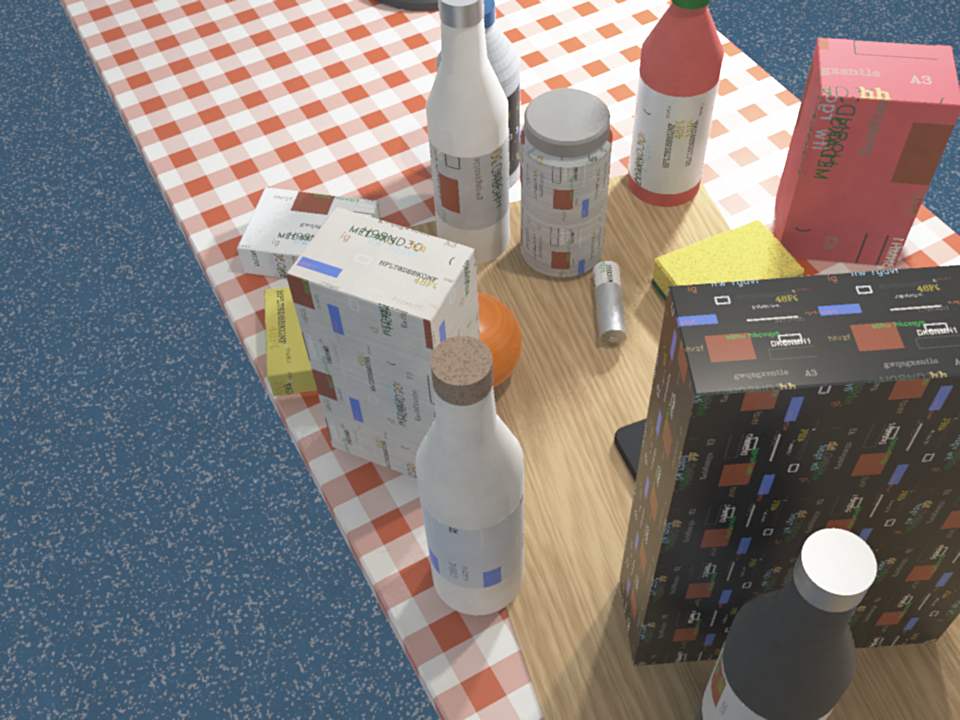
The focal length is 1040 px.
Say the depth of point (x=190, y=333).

Looks like 200 cm.

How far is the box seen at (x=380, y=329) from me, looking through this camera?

60 cm.

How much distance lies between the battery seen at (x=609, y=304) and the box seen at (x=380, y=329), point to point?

Roughly 25 cm in a straight line.

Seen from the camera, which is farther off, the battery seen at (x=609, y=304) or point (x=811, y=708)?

That would be the battery seen at (x=609, y=304).

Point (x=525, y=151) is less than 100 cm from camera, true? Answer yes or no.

Yes.

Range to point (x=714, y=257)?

Somewhere near 80 cm.

